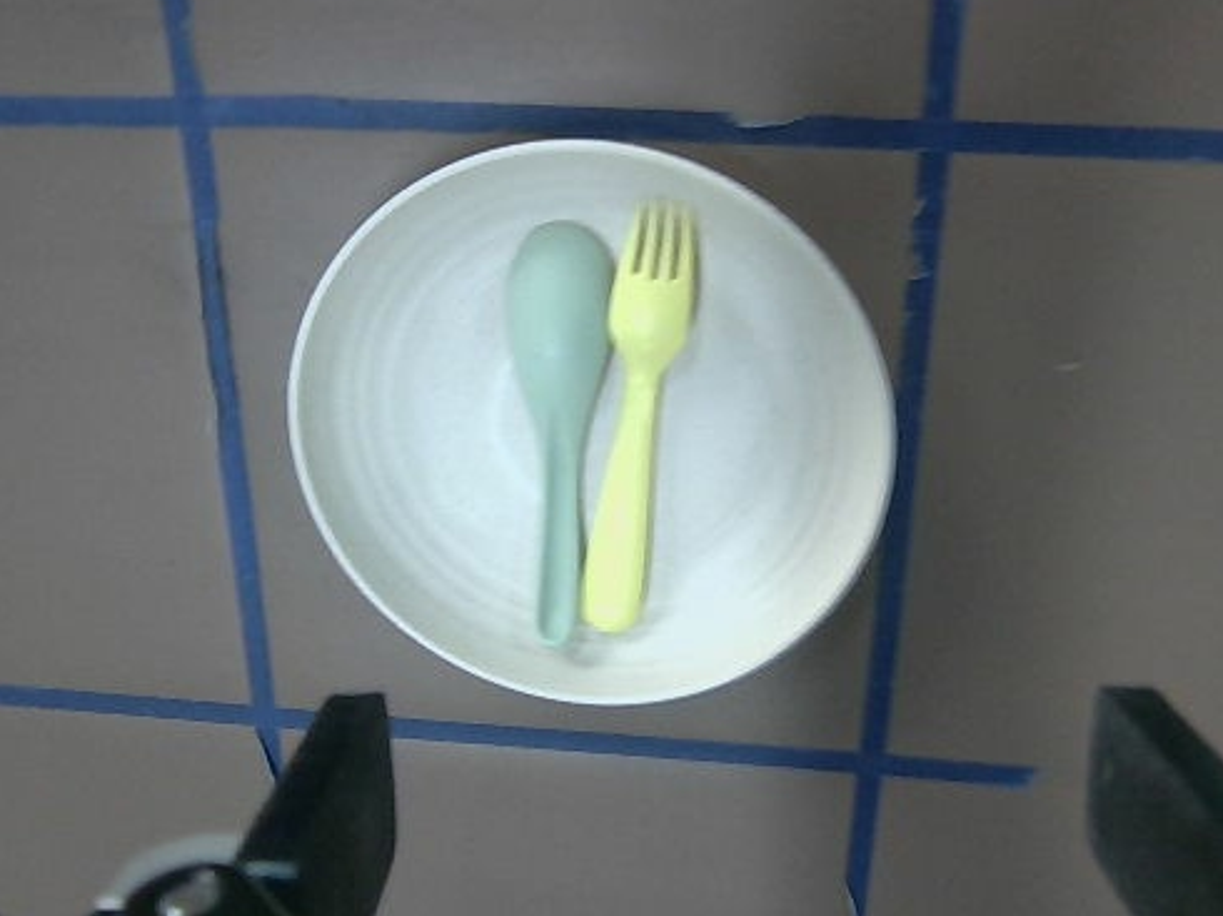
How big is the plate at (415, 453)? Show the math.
True size ≈ 20.0 cm
Opposite edges: (295, 348), (888, 496)
Size in the image = sqrt((888 - 295)^2 + (496 - 348)^2) = 611 px
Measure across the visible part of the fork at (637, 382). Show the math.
True size ≈ 15.3 cm
Opposite edges: (597, 627), (668, 203)
Size in the image = sqrt((668 - 597)^2 + (627 - 203)^2) = 430 px
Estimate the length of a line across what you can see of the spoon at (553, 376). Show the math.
True size ≈ 14.6 cm
Opposite edges: (539, 631), (563, 220)
Size in the image = sqrt((563 - 539)^2 + (631 - 220)^2) = 412 px
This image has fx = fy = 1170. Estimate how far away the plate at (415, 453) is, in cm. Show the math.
Depth = focal length * true size / size in the image = 1170 * 20.0 / 611 = 38.3 cm
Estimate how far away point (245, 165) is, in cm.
38.8
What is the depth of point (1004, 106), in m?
0.362
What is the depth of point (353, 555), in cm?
40.8
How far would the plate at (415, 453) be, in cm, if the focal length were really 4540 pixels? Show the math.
Depth = focal length * true size / size in the image = 4540 * 20.0 / 611 = 148.6 cm
